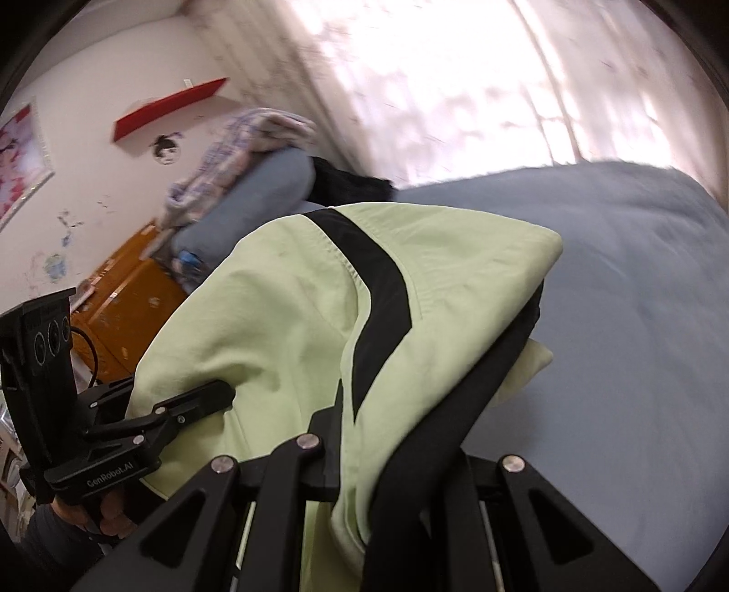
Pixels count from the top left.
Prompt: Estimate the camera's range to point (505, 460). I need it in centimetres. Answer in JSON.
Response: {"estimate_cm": 6.3}

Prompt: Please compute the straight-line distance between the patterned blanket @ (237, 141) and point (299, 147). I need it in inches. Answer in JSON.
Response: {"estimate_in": 10.5}

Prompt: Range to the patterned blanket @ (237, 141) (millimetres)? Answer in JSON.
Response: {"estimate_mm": 732}

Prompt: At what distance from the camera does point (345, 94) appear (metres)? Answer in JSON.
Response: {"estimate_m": 1.030}

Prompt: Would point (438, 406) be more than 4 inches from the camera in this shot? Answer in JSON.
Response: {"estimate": false}

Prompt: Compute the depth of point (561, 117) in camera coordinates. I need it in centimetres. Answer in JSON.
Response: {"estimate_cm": 67.3}

